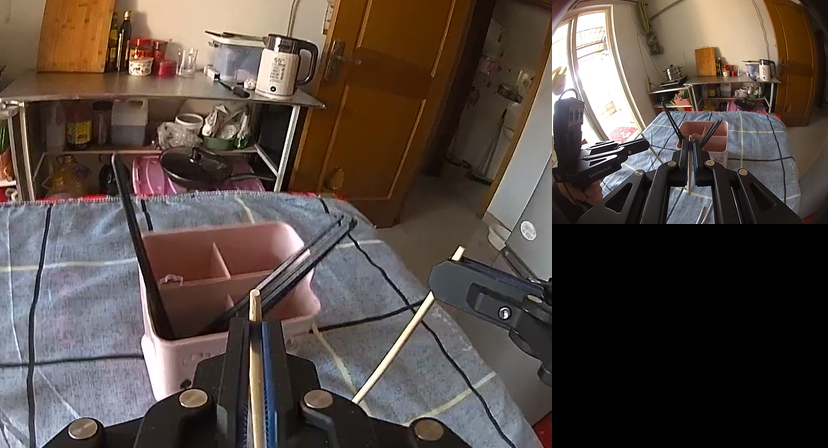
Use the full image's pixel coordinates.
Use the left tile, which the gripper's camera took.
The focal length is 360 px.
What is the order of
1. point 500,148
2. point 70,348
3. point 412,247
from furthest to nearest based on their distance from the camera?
1. point 500,148
2. point 412,247
3. point 70,348

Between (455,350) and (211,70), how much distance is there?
1.369 meters

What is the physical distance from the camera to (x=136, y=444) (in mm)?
59

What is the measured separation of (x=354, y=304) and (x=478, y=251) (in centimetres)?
216.1

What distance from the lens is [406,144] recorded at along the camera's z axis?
1.772 meters

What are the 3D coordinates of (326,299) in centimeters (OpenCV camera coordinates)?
(6.8, 10.1, 46.6)

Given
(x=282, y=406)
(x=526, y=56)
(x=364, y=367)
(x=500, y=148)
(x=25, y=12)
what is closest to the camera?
(x=282, y=406)

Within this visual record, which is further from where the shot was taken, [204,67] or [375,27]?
[204,67]

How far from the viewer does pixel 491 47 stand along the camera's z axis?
272.8 centimetres

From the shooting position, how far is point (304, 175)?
164.3 cm

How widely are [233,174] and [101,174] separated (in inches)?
24.51

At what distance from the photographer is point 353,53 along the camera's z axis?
135.3 centimetres

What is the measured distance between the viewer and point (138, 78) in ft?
4.020

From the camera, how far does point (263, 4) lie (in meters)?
1.418

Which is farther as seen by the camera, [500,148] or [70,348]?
[500,148]

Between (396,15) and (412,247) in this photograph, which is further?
(412,247)

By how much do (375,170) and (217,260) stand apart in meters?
1.623

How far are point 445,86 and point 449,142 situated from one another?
63.79 inches

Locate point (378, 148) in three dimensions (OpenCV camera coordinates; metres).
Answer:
(0.519, -0.379, 1.718)

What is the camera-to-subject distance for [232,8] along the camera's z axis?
1.383m

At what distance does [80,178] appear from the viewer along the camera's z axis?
1.431 meters

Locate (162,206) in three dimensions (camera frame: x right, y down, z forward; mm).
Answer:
(-184, -29, 559)

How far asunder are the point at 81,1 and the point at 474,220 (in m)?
2.990
